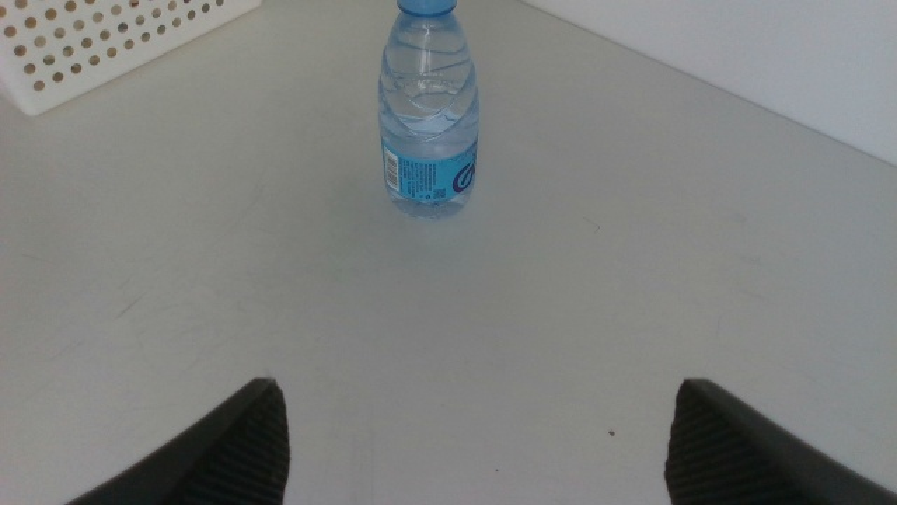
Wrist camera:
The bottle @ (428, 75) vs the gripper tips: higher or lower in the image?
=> Higher
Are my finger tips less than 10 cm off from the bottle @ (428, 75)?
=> Nope
